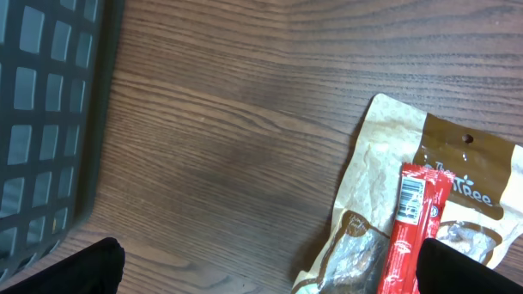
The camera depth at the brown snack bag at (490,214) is 0.205 m.
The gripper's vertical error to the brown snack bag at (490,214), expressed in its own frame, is 0.057 m down.
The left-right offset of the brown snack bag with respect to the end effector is 0.168 m right.
